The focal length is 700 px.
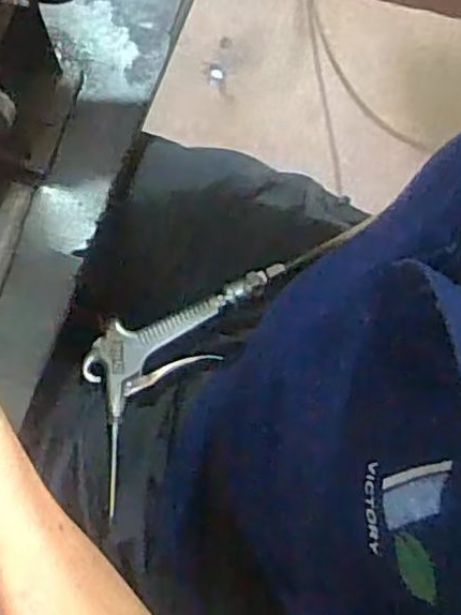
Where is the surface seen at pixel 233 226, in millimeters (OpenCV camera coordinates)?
(0, -68, 600)

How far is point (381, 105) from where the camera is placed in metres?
1.162

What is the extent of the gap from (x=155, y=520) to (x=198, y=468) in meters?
0.052

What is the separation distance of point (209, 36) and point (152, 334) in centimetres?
77.8

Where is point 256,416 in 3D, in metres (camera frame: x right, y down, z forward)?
(0.018, 0.086, 0.555)

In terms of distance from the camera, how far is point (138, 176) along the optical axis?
57.6cm

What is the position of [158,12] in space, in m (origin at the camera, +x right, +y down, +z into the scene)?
(-0.055, -0.216, 0.520)

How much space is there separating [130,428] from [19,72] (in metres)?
0.280

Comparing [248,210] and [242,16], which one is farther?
[242,16]

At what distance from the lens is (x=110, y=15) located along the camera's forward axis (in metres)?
0.510

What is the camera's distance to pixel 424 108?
3.785ft

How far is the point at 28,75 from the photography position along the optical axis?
46.9 centimetres

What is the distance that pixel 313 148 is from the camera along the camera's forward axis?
3.841 ft

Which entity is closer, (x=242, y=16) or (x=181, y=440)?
(x=181, y=440)

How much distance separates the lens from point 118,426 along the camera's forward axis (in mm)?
558

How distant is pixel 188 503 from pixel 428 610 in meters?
0.324

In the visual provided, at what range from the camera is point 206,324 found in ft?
1.851

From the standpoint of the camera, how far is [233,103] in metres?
1.178

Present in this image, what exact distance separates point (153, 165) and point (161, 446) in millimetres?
230

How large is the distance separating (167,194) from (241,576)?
1.001 ft
